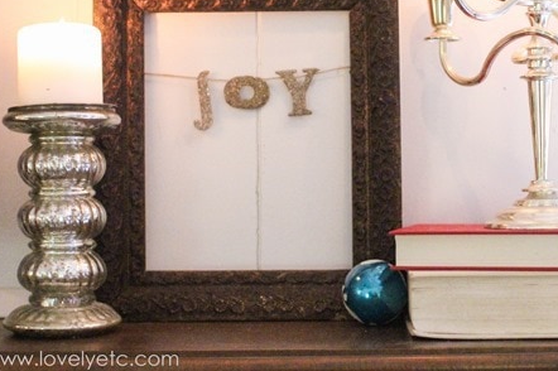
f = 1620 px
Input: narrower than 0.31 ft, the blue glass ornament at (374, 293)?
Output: Yep
